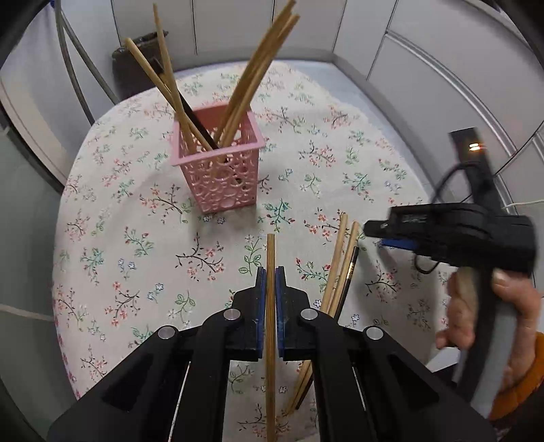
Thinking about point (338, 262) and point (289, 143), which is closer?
point (338, 262)

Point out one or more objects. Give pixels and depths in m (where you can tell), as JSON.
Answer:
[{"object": "single bamboo chopstick", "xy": [270, 306]}, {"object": "pink basket", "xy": [219, 160], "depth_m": 0.169}, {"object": "dark bin", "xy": [136, 68], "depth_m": 0.572}]

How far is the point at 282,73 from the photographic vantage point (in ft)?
1.248

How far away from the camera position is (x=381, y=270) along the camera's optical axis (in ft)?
0.751

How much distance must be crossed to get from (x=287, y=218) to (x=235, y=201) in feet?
0.210

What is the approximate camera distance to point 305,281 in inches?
8.58

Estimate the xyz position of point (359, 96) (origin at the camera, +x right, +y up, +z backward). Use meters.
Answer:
(0.447, 0.638, -0.860)

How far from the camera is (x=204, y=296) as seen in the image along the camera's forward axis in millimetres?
202

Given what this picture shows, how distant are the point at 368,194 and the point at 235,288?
215mm

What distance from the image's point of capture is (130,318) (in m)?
0.179

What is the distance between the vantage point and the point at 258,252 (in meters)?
0.228

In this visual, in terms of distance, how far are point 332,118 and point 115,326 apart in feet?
1.490

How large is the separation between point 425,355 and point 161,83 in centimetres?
44.0

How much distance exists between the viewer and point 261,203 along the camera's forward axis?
25.3cm

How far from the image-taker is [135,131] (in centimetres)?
28.7

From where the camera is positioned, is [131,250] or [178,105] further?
[131,250]

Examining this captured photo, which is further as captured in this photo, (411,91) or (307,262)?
(411,91)

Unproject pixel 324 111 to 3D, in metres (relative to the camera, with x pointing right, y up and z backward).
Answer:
(0.093, 0.197, -0.329)
